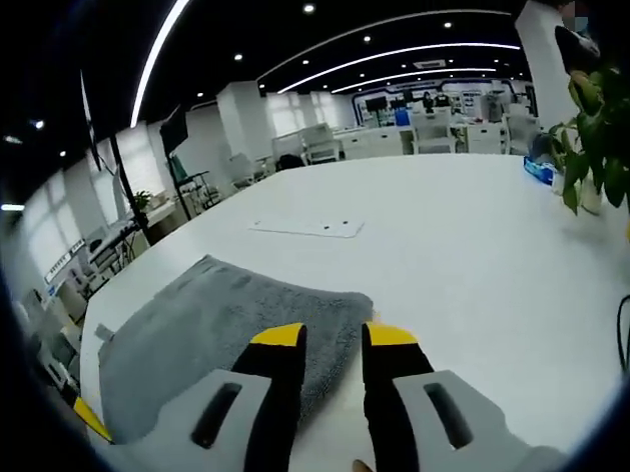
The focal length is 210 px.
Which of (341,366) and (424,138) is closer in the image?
(341,366)

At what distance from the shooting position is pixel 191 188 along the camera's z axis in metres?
2.160

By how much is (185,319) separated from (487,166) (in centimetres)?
77.8

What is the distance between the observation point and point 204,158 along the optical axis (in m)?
4.306

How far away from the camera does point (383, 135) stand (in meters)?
2.266

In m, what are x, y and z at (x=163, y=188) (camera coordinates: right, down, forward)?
(-3.395, -1.027, 3.776)

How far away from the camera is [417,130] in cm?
206.2

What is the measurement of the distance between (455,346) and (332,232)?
26.2cm

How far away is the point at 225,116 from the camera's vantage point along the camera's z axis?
3893 mm

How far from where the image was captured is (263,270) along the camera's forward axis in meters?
0.313

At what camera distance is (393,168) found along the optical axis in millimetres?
622

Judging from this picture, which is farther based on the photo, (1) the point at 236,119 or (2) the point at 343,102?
(2) the point at 343,102

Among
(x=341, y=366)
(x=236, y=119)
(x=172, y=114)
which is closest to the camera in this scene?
(x=341, y=366)

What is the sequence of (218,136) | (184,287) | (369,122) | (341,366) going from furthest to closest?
1. (369,122)
2. (218,136)
3. (184,287)
4. (341,366)

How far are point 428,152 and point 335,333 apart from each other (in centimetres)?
246.1

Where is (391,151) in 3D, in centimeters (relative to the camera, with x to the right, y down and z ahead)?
(90.8, -102.2, 230.1)

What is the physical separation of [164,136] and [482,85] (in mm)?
7424

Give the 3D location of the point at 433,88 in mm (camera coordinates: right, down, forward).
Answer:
(3472, -4438, 4472)

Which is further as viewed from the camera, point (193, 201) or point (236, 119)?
point (236, 119)

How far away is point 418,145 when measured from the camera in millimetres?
2080

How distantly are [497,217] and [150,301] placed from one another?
2.094 ft

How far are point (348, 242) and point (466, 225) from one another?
0.607 ft

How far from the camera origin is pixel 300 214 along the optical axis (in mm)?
472
